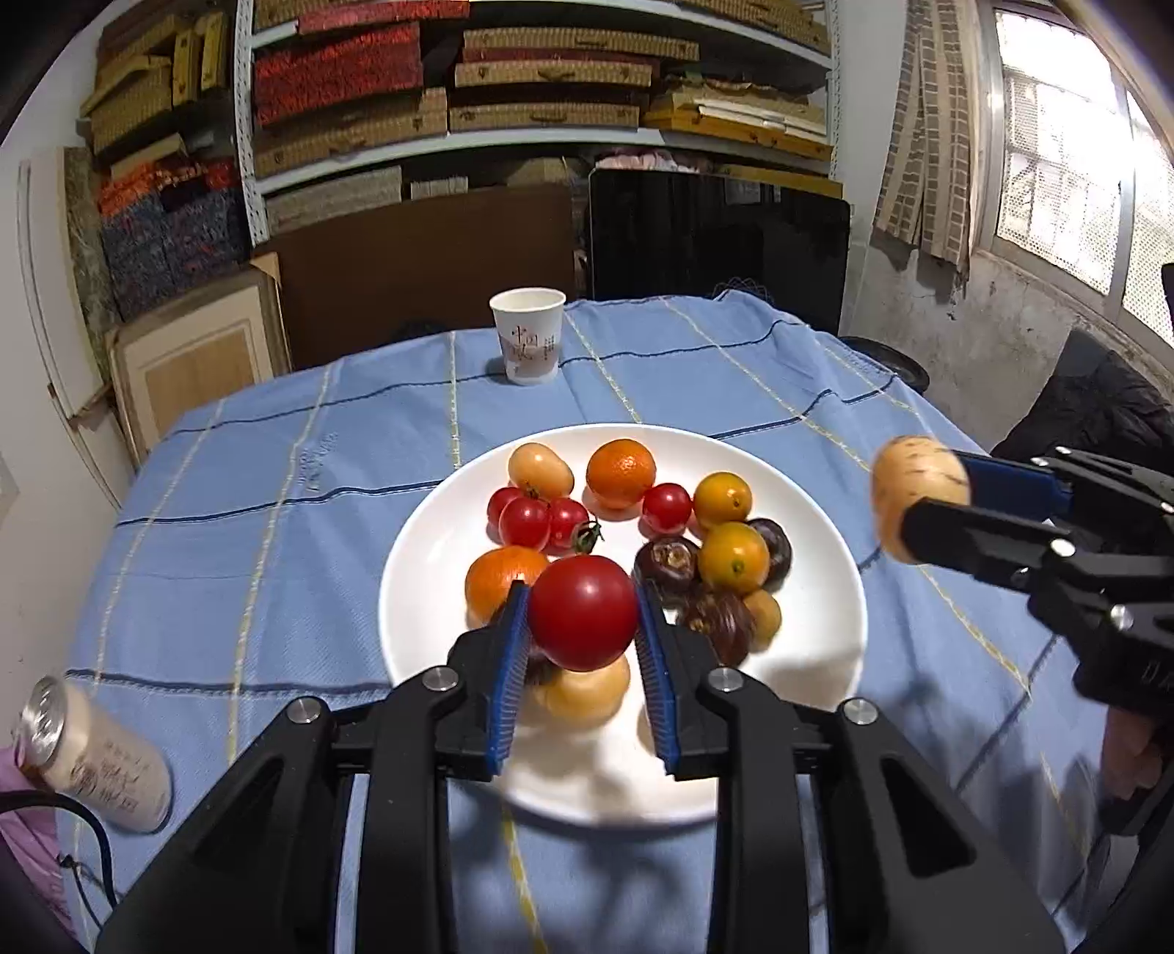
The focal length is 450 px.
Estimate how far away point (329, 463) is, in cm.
34.8
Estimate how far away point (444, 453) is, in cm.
35.9
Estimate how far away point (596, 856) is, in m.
0.144
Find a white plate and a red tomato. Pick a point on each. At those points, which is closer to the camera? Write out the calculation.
White plate: pixel (601, 776), depth ≈ 16.3 cm
Red tomato: pixel (585, 614), depth ≈ 10.3 cm
Compare the depths: 10.3 < 16.3
Closer: red tomato
